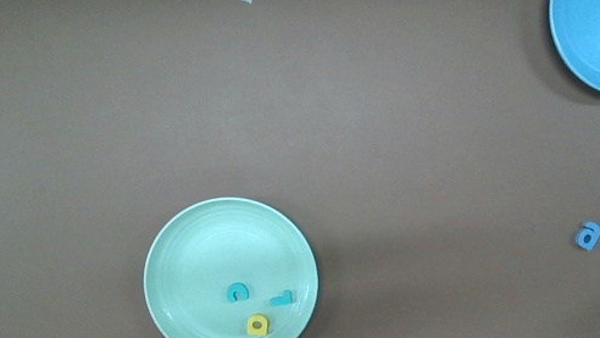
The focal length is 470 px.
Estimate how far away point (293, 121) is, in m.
0.55
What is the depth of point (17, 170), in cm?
53.7
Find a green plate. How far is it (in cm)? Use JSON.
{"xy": [229, 262], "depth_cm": 55.9}
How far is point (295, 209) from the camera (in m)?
0.56
